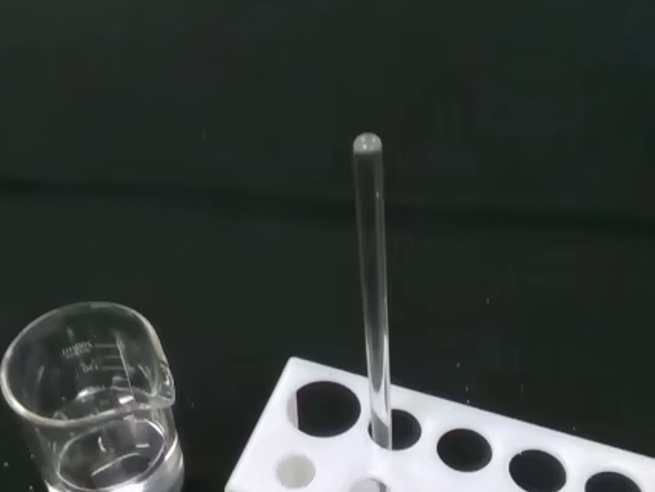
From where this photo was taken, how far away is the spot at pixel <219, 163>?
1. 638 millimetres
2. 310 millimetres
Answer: 1
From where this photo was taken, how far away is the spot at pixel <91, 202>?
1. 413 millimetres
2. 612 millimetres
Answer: 2
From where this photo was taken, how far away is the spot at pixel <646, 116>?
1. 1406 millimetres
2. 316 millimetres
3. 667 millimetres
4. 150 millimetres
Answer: 3
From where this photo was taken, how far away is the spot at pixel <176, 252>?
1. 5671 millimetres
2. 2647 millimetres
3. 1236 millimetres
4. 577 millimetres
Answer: 4
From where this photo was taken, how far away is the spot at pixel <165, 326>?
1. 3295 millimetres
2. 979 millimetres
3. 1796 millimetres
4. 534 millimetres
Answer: 4
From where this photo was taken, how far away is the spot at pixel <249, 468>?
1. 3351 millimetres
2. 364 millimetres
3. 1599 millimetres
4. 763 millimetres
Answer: 2
